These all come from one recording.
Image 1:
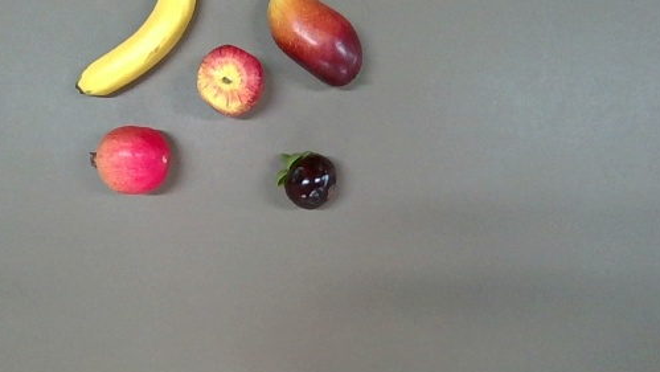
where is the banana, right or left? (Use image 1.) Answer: left
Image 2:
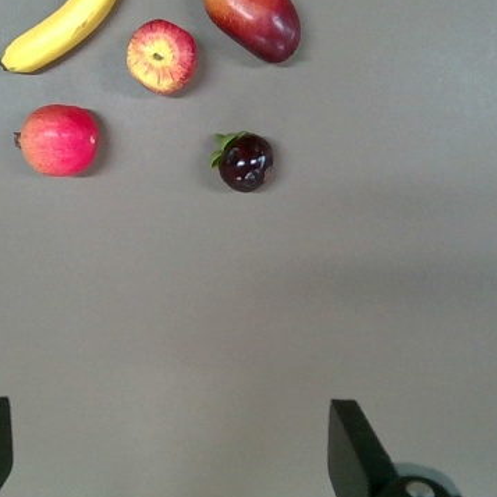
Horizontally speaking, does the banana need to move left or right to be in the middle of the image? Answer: right
